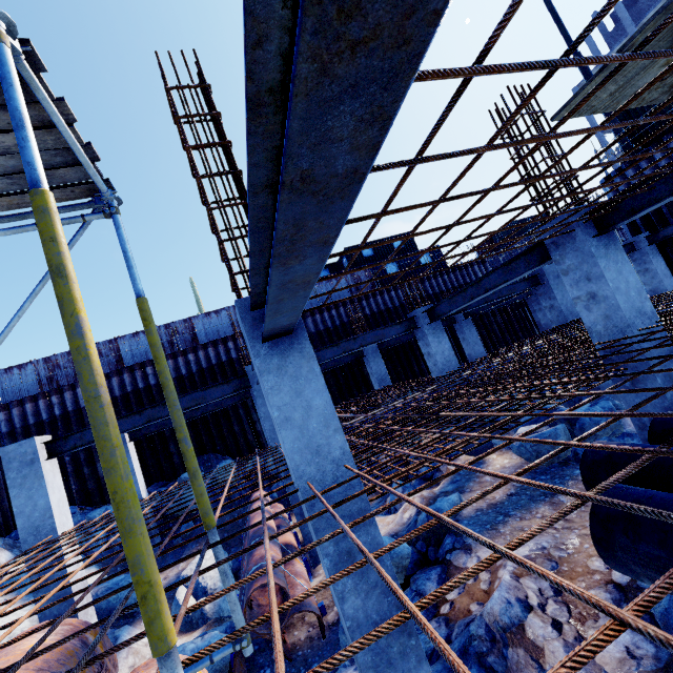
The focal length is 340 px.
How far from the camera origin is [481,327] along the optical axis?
2159 centimetres

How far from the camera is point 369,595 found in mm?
3184

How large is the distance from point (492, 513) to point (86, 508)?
16254mm

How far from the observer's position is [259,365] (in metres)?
3.42

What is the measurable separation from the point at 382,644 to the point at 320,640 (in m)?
2.72

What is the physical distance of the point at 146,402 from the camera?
1617cm

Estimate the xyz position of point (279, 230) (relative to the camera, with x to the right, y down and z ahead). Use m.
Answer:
(-0.23, -0.43, 1.36)

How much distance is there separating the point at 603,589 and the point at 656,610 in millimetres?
572

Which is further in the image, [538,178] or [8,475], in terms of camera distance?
[8,475]

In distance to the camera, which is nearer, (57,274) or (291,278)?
(57,274)

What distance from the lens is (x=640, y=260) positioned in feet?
42.1

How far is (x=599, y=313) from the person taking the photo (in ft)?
16.6

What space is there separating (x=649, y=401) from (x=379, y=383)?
12.1m

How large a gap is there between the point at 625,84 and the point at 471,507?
6696mm

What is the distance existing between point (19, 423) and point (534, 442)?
20.1 m

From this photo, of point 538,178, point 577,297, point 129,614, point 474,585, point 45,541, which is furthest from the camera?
point 129,614

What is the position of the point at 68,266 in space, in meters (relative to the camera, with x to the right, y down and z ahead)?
(-1.21, -0.32, 1.52)

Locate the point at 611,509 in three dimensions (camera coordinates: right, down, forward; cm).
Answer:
(218, 137, 266)

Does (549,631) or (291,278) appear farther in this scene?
(549,631)

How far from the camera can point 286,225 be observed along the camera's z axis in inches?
52.9

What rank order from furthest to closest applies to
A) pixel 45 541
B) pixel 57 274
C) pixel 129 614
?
pixel 129 614
pixel 45 541
pixel 57 274

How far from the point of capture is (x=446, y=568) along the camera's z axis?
5.22m

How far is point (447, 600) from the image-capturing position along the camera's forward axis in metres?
4.70
